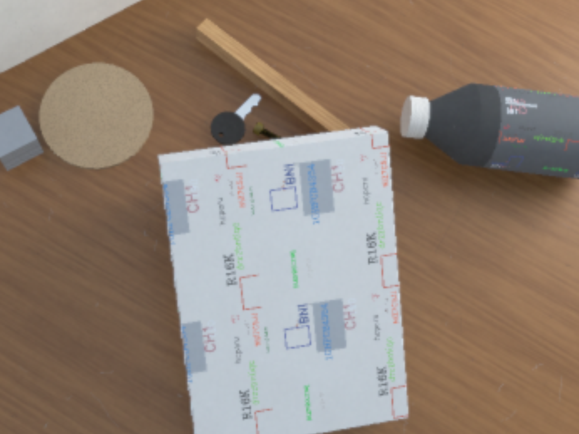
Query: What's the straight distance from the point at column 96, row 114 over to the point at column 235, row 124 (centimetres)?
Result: approx. 10.6 cm
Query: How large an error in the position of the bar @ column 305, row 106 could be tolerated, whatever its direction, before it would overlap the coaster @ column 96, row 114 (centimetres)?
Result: approx. 5.8 cm
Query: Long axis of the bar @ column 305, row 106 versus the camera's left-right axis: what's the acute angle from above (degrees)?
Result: approx. 38 deg
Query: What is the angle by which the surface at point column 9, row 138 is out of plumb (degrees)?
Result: approx. 90 deg
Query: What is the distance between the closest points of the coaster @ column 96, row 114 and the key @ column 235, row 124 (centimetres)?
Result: approx. 4.4 cm
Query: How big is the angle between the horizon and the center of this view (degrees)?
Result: approx. 73 deg
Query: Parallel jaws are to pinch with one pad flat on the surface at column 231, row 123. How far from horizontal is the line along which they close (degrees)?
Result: approx. 90 deg
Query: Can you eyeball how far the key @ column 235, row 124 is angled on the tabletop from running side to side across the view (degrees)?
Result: approx. 68 deg
